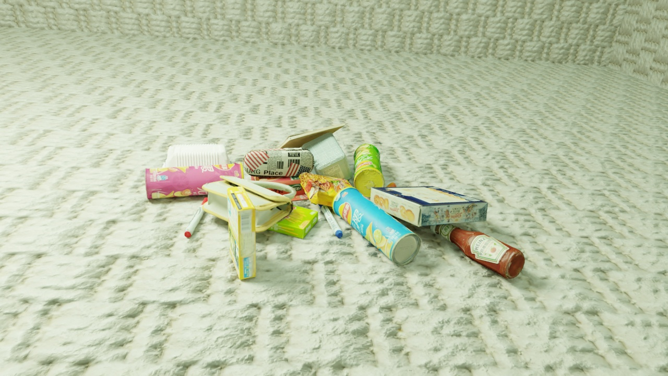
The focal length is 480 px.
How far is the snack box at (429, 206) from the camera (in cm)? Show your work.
Edges: (374, 203), (487, 203)
Physical size across the view ≈ 24.4 cm
Size in pixels = 487 - 374 = 113 px
Distance from the camera = focal length × physical size / size in pixels = 480 × 24.4 / 113 = 103.6 cm
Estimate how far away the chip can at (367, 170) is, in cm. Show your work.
Edges: (361, 145), (370, 197)
Physical size across the view ≈ 13.2 cm
Size in pixels = √((370 - 361)² + (197 - 145)²) = 53 px
Distance from the camera = focal length × physical size / size in pixels = 480 × 13.2 / 53 = 119.5 cm
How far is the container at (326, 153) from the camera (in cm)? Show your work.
Edges: (324, 134), (348, 179)
Physical size across the view ≈ 12.7 cm
Size in pixels = √((348 - 324)² + (179 - 134)²) = 51 px
Distance from the camera = focal length × physical size / size in pixels = 480 × 12.7 / 51 = 119.5 cm
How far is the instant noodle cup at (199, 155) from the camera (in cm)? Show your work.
Edges: (166, 156), (226, 154)
Physical size across the view ≈ 14.8 cm
Size in pixels = √((226 - 166)² + (156 - 154)²) = 60 px
Distance from the camera = focal length × physical size / size in pixels = 480 × 14.8 / 60 = 118.4 cm
